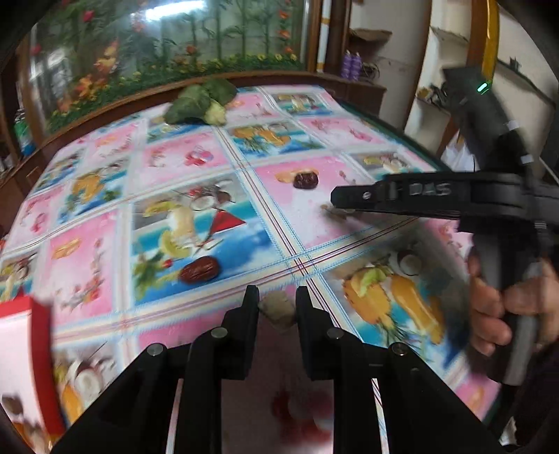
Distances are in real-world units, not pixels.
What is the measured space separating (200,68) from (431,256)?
1.324 metres

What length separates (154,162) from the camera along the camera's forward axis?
257 millimetres

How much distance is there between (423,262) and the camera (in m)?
0.171

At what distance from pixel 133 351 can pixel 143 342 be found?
0.011m

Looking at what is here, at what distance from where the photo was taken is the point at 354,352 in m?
0.063

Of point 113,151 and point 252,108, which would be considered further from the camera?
point 252,108

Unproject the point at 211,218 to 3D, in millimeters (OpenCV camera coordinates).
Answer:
(-60, -16, 192)

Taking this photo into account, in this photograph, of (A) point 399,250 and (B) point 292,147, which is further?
(B) point 292,147

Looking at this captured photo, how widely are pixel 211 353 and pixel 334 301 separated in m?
0.104

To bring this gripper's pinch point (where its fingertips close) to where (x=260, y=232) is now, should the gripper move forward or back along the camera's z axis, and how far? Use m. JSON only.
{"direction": "forward", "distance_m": 0.054}

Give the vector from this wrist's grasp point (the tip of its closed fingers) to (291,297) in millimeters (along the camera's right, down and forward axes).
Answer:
(10, 8, 17)

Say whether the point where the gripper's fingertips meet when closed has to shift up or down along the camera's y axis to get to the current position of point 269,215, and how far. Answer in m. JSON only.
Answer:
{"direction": "up", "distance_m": 0.054}

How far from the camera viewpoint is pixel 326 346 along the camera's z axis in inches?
2.79

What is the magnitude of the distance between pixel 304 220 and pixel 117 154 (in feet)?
1.138

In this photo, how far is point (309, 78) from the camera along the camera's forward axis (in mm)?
1097

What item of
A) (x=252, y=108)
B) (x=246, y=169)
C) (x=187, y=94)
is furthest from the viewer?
(x=252, y=108)

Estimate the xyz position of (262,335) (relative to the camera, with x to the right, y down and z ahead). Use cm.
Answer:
(-0.9, 6.4, 12.8)

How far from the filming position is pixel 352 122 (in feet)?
1.312

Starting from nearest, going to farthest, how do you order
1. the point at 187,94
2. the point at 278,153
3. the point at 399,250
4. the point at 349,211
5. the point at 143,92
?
the point at 399,250
the point at 349,211
the point at 278,153
the point at 187,94
the point at 143,92

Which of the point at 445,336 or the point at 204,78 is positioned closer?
the point at 445,336

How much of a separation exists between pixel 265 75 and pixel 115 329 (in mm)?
1348

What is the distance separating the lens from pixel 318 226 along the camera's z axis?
193mm

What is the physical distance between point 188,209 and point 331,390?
19.5 cm

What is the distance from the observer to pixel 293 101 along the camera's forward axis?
0.441 metres

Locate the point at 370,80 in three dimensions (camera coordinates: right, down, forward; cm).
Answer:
(68.5, -114.4, 116.6)

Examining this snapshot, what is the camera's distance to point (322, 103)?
464mm

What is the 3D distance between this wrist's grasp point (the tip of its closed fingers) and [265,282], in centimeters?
2.5
